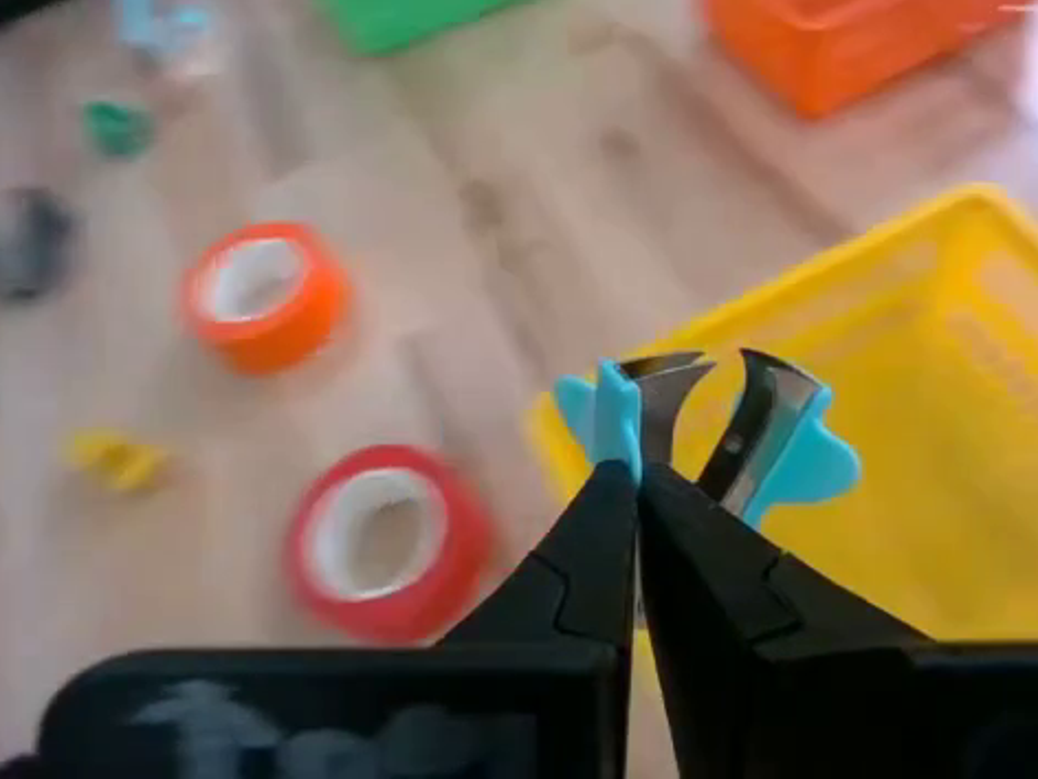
Prompt: Would the red-orange tape roll at (264, 282) go between two walls 5 centimetres apart?
Response: No.

Prompt: I'd like to know the distance between the red tape roll at (392, 612) and the orange basket at (827, 40). (Unit: centimetres) Leave out the unit.
Response: 25.6

Prompt: In terms of distance to the camera, which is greater: the red-orange tape roll at (264, 282) or the orange basket at (827, 40)?
Response: red-orange tape roll

